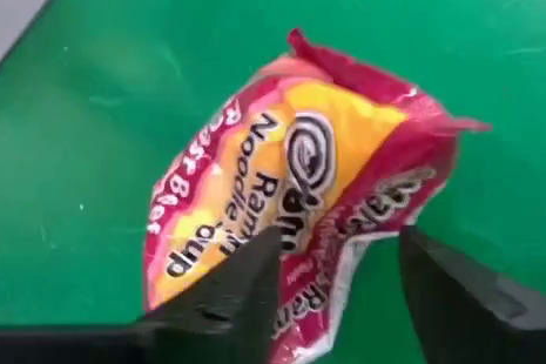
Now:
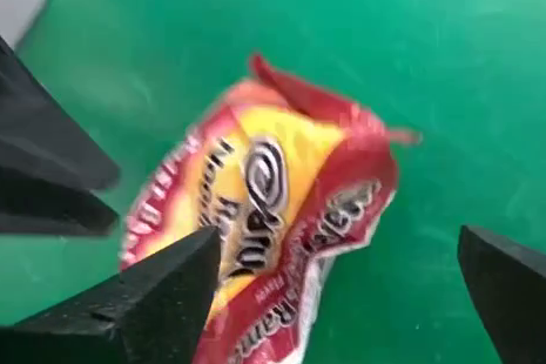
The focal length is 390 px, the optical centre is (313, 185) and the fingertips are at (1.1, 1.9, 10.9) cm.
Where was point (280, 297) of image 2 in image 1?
[309, 281]
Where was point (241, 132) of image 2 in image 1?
[286, 105]
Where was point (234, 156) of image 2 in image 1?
[277, 131]
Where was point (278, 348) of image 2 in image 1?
[307, 333]
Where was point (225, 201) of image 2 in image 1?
[263, 177]
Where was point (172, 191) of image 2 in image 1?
[203, 163]
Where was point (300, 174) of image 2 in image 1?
[350, 155]
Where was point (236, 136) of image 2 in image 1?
[280, 110]
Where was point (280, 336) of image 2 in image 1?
[308, 321]
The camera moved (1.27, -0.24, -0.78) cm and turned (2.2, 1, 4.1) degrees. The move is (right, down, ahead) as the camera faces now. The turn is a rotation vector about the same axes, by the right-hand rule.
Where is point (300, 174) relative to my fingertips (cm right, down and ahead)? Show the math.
In image 1: (350, 155)
Lens distortion: small
With the camera's turn undone = (350, 155) rotated by (-2.2, -1, -4.1) degrees = (341, 168)
Disparity in x = 341 - 300 = 41 px
Pixels from centre = 341 - 313 = 28 px
Depth = (focal length * move right - pixels from centre * move ahead) / disparity = (390 * 1.27 - 28 * (-0.78)) / 41 = (495.3 - (-21.84)) / 41 = 517.14 / 41 = 12.6 cm
Right of the camera = (x - centre x) * depth / focal length = (300 - 313) * 12.6 / 390 = -0.4 cm
Down from the camera = (y - centre y) * depth / focal length = (174 - 185) * 12.6 / 390 = -0.4 cm
From the fingertips = (right, down, depth) - fingertips = (-0.4, -0.4, 12.6) - (1.1, 1.9, 10.9) = (-1.5, -2.3, 1.7) cm
Between the fingers? no
